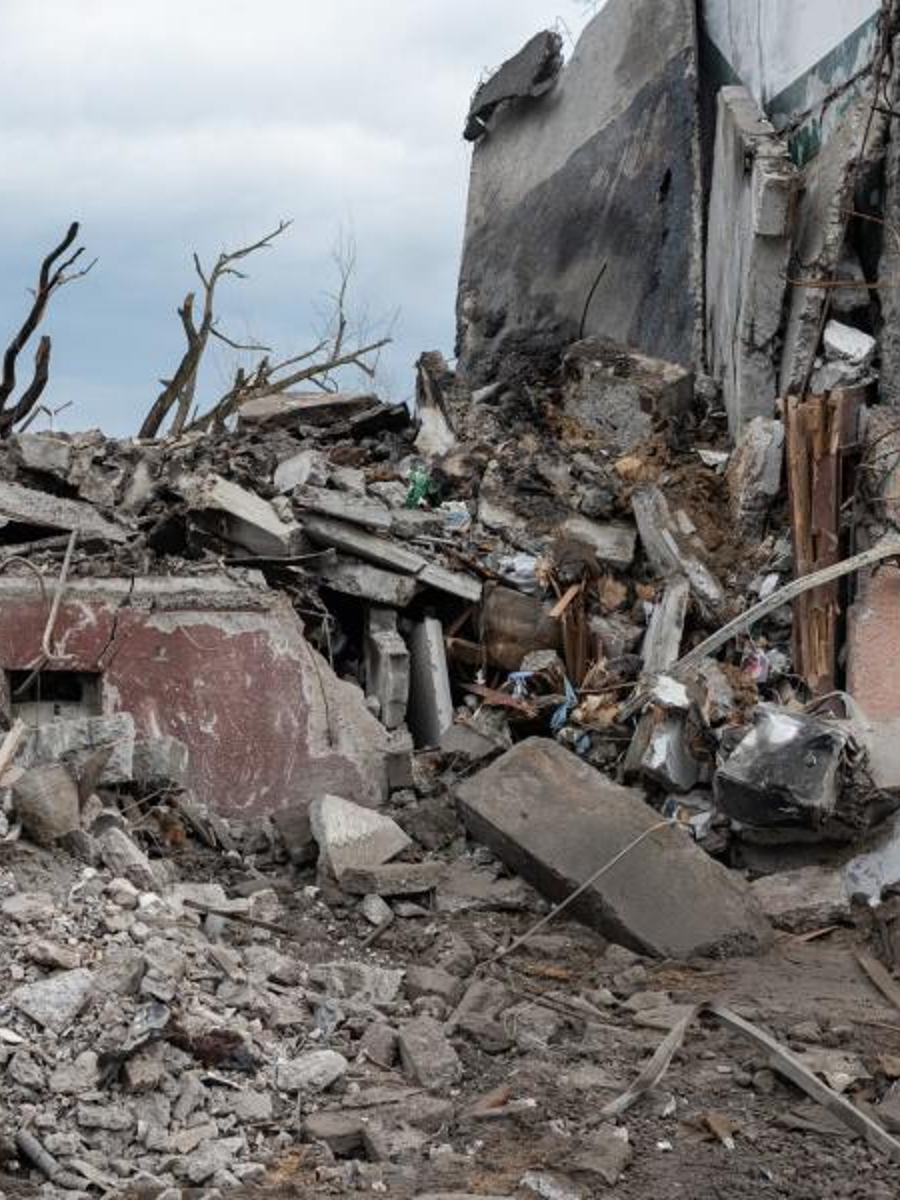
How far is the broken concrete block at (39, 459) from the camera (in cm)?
875.0
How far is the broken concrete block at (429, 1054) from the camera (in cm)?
500.0
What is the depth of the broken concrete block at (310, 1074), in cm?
484.8
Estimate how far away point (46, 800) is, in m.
6.160
